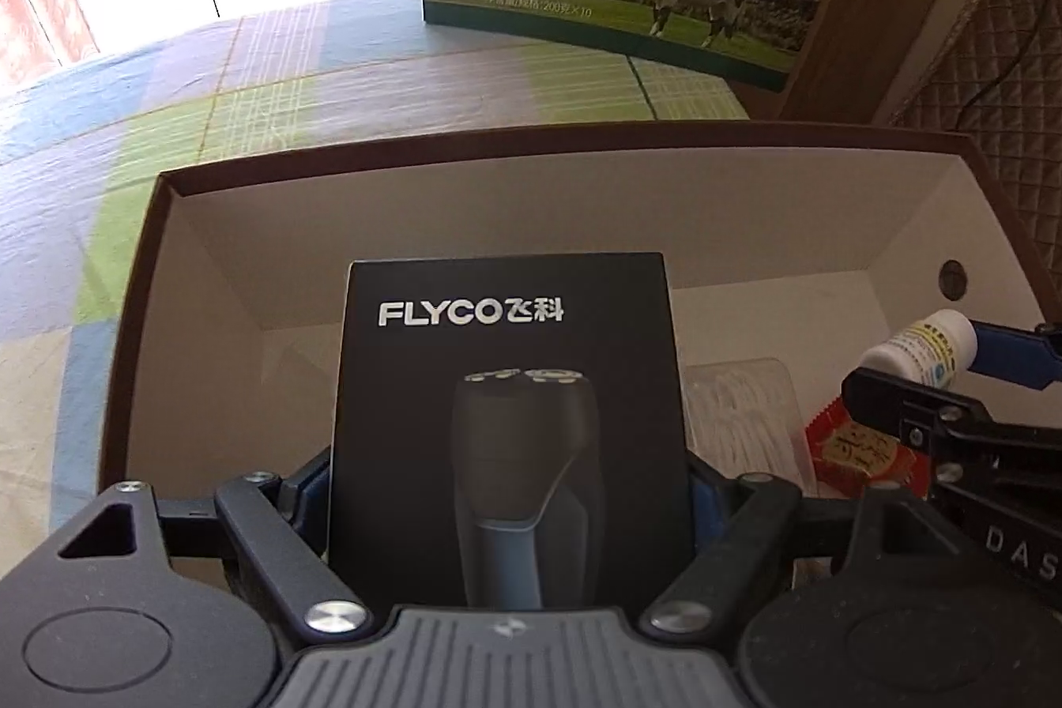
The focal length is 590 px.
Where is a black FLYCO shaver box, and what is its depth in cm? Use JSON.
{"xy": [502, 427], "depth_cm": 11.8}
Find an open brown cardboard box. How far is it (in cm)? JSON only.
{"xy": [442, 178], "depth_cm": 19.6}
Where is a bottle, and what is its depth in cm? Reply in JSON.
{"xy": [924, 348], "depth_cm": 15.2}
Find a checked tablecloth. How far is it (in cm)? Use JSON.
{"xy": [47, 214], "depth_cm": 30.8}
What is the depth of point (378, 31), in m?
0.399
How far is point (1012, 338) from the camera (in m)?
0.144
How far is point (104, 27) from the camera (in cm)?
100.2
